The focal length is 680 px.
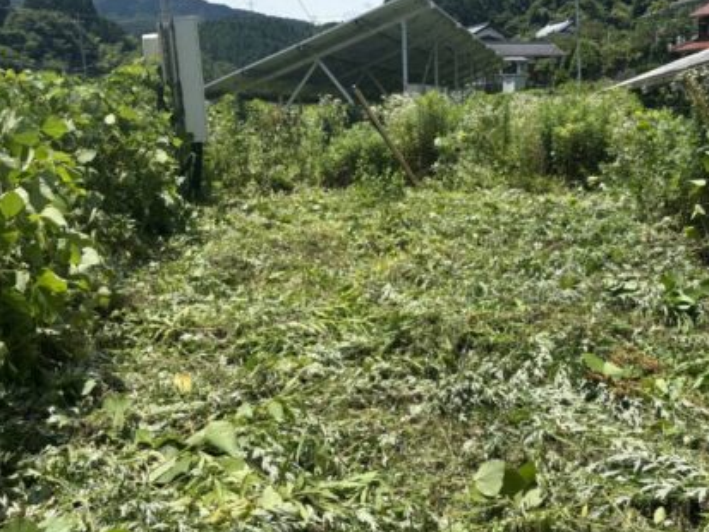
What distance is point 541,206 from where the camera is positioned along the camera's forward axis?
6415 mm

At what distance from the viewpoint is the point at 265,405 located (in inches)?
110

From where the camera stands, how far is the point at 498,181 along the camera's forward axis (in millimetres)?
8305

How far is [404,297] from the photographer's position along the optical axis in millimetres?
4094

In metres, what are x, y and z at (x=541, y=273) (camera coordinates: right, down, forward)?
(1.23, 0.05, 4.41)

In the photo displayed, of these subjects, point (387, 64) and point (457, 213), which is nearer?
point (457, 213)

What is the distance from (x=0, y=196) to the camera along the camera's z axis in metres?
2.71

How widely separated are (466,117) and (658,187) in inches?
169

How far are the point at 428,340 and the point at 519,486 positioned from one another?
1.19 m

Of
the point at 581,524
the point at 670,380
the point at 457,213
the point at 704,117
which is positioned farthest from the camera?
the point at 457,213

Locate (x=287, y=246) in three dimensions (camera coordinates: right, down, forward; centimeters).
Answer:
(-53, -16, 561)

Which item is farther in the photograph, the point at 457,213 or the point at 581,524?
the point at 457,213

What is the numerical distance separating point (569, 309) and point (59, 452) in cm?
257

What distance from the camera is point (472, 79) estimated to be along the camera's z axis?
26.7 meters

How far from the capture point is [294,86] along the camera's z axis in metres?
15.9

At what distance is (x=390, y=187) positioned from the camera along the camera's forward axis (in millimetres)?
8039

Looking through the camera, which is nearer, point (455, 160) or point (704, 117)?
point (704, 117)

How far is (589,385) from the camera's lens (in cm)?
293

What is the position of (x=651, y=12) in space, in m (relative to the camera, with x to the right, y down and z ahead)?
(29.07, -24.75, 66.21)

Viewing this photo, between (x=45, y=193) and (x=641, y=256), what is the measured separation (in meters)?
3.60

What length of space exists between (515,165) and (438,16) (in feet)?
21.0

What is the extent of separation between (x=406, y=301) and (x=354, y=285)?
1.74 feet

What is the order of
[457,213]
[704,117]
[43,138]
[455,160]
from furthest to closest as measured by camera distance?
[455,160], [457,213], [704,117], [43,138]
